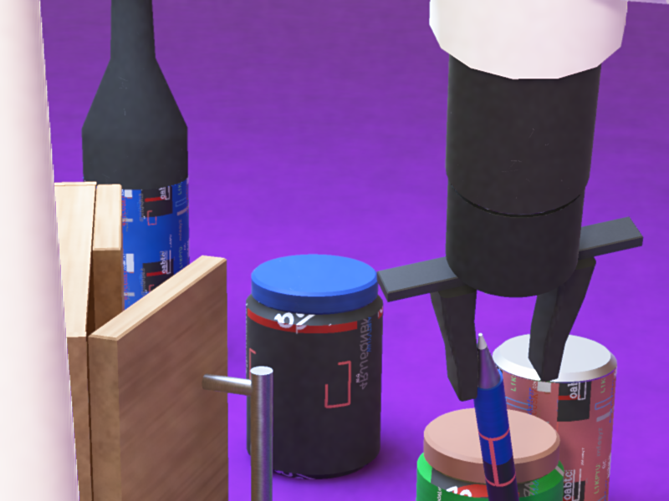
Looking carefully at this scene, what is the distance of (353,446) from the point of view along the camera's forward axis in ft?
3.596

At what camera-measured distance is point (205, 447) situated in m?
0.851

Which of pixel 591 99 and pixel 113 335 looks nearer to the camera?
pixel 591 99

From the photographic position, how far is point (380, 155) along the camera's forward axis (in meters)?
1.910

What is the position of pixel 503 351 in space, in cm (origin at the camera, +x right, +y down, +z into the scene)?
(10.1, 6.1, 101.7)

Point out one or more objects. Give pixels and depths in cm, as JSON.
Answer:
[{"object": "jar", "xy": [318, 361], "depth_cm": 107.0}]

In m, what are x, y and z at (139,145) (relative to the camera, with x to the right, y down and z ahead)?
(-0.137, -0.074, 1.193)

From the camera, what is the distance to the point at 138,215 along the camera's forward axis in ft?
3.964

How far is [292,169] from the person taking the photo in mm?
1847

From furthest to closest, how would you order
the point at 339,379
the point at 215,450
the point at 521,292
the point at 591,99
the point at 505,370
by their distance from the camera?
the point at 339,379, the point at 505,370, the point at 215,450, the point at 521,292, the point at 591,99

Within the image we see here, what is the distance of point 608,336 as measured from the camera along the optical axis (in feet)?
4.469

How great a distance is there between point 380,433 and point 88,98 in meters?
1.106

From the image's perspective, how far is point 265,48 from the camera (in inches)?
99.10

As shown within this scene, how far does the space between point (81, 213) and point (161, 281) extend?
0.309 m

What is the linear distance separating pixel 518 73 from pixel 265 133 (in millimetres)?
1402

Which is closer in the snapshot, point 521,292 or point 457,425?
point 521,292

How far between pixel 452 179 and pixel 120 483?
211mm

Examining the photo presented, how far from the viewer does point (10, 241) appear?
33.1 cm
